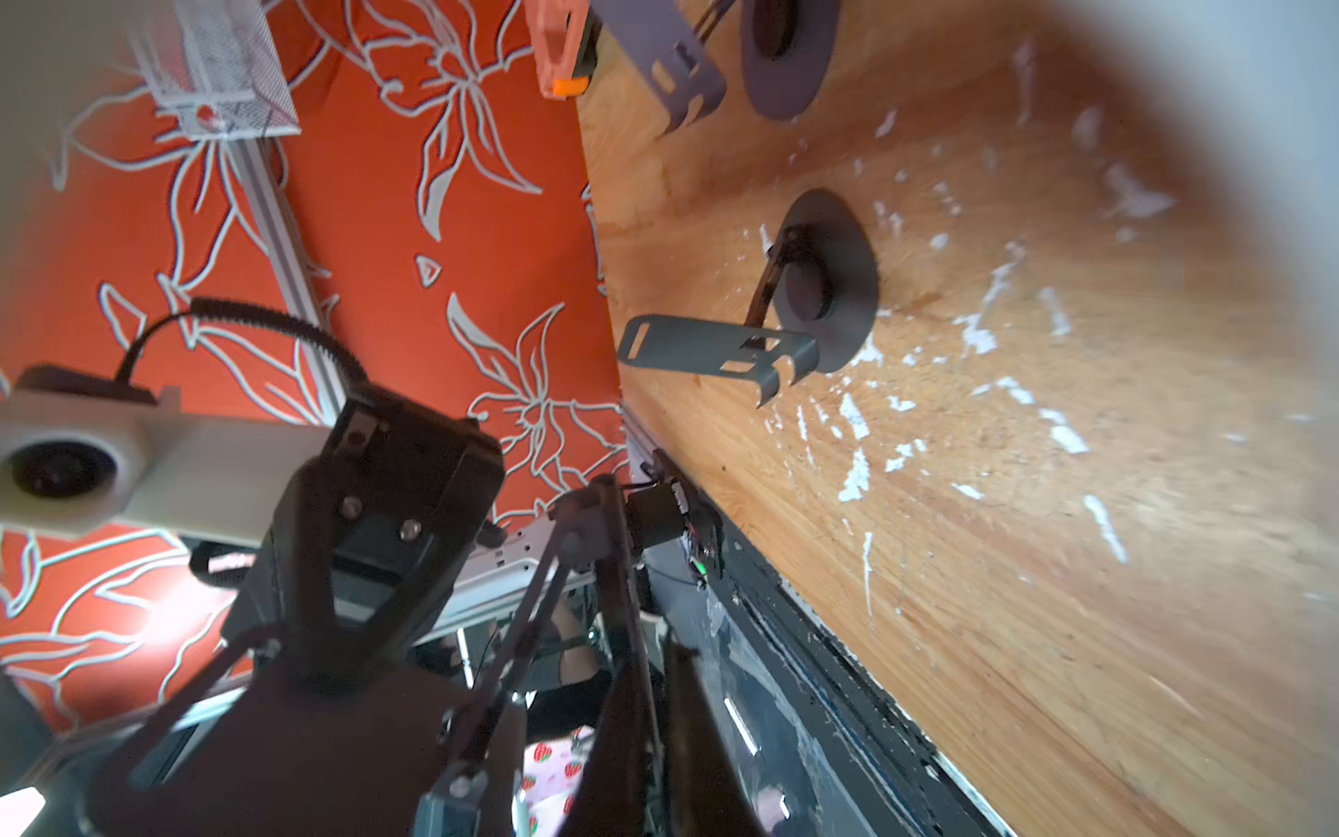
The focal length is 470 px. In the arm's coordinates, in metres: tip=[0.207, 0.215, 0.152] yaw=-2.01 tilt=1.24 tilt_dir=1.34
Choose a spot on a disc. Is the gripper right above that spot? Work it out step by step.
Disc: pixel (844, 326)
Going straight down, the gripper lands at: (1139, 495)
Error right in the picture ≈ -0.124 m
Error up in the picture ≈ -0.015 m (measured in the arm's xy plane; from this camera angle, the point appears above the landing spot)
Picture right, in the arm's axes = (cos(yaw), sin(yaw)) = (cos(-2.01), sin(-2.01)) = (-0.425, -0.905)
Picture up, in the arm's axes = (-sin(yaw), cos(yaw)) = (0.905, -0.425)
Move = error right × picture right + error up × picture up = -0.124 × (-0.425, -0.905) + (-0.015) × (0.905, -0.425) = (0.039, 0.119) m
New position = tip + move = (0.207, 0.215) + (0.039, 0.119) = (0.246, 0.334) m
Length of the move = √(0.039² + 0.119²) = 0.125 m
Lined up (within 0.02 m)? 0.125 ≥ 0.02, so no
